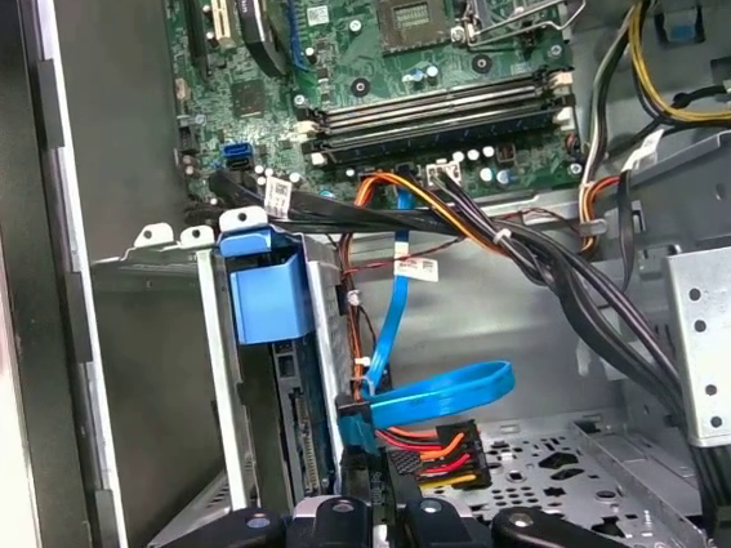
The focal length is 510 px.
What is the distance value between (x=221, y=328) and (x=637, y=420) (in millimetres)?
244

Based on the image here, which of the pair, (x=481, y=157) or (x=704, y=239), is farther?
(x=481, y=157)

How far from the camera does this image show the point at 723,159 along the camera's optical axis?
183mm

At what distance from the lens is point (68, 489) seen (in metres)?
0.167

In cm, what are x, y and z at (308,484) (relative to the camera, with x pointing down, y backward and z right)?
(7.6, -18.3, -2.0)

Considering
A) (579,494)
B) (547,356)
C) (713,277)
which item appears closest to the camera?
(713,277)

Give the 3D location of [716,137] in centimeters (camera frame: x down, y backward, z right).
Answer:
(-4.6, -17.6, 11.8)

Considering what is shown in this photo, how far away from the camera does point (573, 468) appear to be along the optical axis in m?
0.261

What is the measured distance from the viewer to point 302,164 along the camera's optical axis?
1.059ft

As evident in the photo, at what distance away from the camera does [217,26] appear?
314 millimetres

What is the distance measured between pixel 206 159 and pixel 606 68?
24.8cm

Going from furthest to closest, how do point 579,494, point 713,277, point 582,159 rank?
point 582,159, point 579,494, point 713,277

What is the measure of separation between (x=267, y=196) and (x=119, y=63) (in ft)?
0.340

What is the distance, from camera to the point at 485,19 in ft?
1.008

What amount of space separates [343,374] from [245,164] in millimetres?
164

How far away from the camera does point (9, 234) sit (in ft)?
0.557

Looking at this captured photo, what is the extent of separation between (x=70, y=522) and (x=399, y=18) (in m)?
0.311

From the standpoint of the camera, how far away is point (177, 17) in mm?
332

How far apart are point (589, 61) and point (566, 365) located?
18.9 cm

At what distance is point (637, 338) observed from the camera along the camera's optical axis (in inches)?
8.28

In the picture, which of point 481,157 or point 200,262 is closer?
point 200,262

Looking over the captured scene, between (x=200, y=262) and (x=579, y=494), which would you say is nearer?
(x=200, y=262)

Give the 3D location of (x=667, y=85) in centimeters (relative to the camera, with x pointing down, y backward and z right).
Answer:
(-11.4, -31.5, 18.3)
